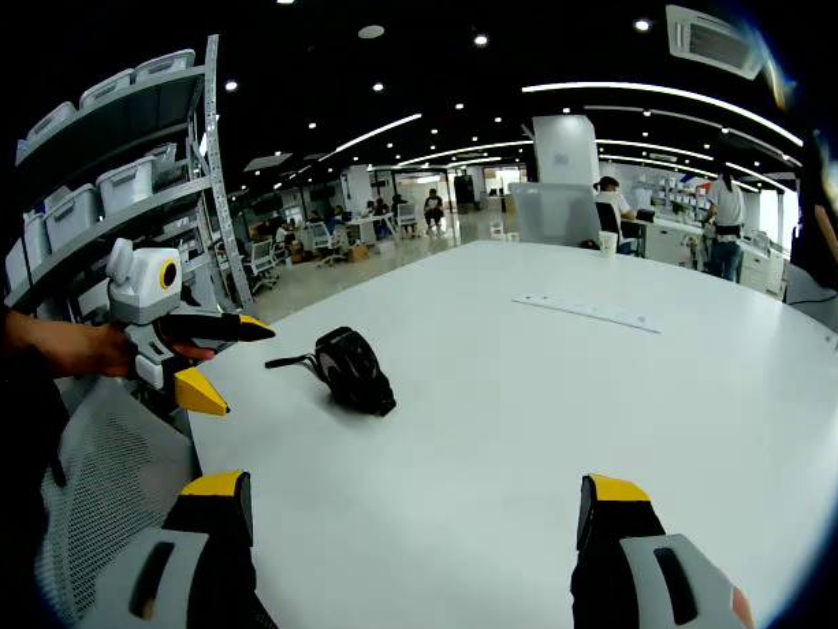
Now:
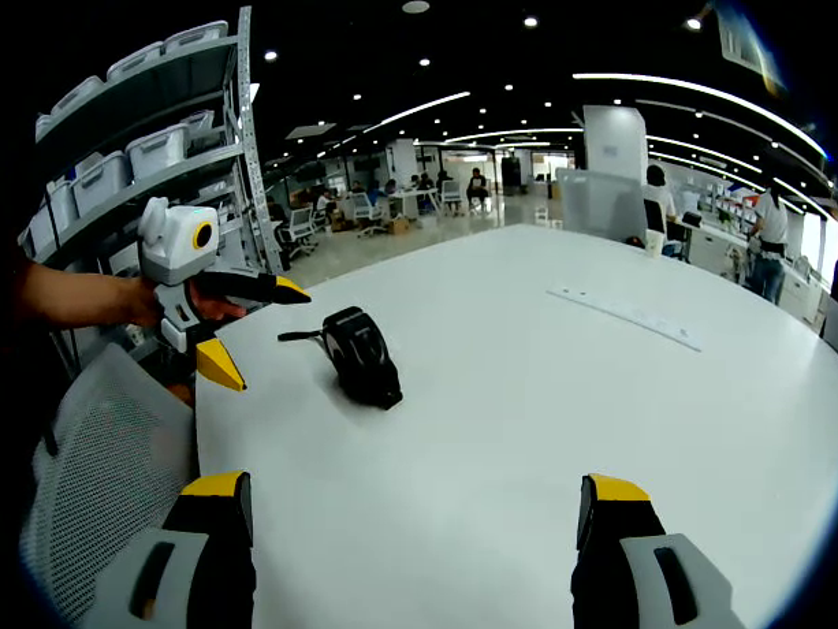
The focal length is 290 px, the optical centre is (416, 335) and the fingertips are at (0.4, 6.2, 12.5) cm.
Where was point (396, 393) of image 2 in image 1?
[391, 400]
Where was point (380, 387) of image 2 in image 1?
[376, 396]
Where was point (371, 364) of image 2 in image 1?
[365, 376]
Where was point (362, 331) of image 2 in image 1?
[356, 346]
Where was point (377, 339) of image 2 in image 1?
[369, 353]
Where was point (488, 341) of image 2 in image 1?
[465, 348]
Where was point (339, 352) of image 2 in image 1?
[335, 368]
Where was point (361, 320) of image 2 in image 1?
[353, 337]
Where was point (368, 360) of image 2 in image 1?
[363, 372]
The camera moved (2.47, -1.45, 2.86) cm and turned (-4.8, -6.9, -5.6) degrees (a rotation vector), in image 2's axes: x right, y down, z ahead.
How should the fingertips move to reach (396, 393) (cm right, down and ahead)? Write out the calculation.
In image 1: (391, 400)
Lens distortion: small
Without the rotation = (391, 400) rotated by (4.8, 6.9, 5.6) degrees = (421, 374)
Shift in x = 421 − 396 = 25 px
Pixels from centre = 421 − 416 = 5 px
Depth = (focal length × move right − pixels from centre × move ahead) / shift = (290 × 2.47 − 5 × 2.86) / 25 = (716.3 − 14.3) / 25 = 702 / 25 = 28.1 cm
Right of the camera = (x − centre x) × depth / focal length = (396 − 416) × 28.1 / 290 = -1.9 cm
Down from the camera = (y − centre y) × depth / focal length = (393 − 335) × 28.1 / 290 = 5.6 cm
From the fingertips = (right, down, depth) − fingertips = (-1.9, 5.6, 28.1) − (0.4, 6.2, 12.5) = (-2.3, -0.6, 15.6) cm
Is that point where the fingertips would close? no
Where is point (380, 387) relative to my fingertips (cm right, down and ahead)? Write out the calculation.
In image 1: (376, 396)
Lens distortion: small
Without the rotation = (376, 396) rotated by (4.8, 6.9, 5.6) degrees = (407, 368)
Shift in x = 407 − 380 = 27 px
Pixels from centre = 407 − 416 = -9 px
Depth = (focal length × move right − pixels from centre × move ahead) / shift = (290 × 2.47 − (-9) × 2.86) / 27 = (716.3 − (-25.74)) / 27 = 742.04 / 27 = 27.5 cm
Right of the camera = (x − centre x) × depth / focal length = (380 − 416) × 27.5 / 290 = -3.4 cm
Down from the camera = (y − centre y) × depth / focal length = (387 − 335) × 27.5 / 290 = 4.9 cm
From the fingertips = (right, down, depth) − fingertips = (-3.4, 4.9, 27.5) − (0.4, 6.2, 12.5) = (-3.8, -1.3, 15.0) cm
Is that point where the fingertips would close? no
